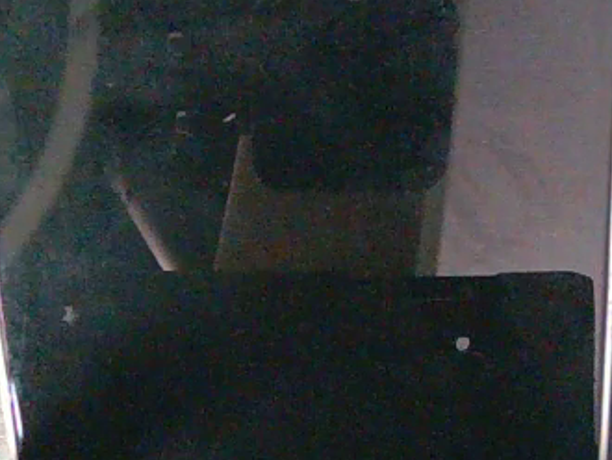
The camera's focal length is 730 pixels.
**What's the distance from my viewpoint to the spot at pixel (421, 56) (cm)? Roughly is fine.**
8

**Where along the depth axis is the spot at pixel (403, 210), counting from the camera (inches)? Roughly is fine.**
3

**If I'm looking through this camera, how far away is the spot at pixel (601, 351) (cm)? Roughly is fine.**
8

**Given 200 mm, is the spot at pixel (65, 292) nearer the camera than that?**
Yep.

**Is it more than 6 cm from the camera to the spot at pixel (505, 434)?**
Yep.

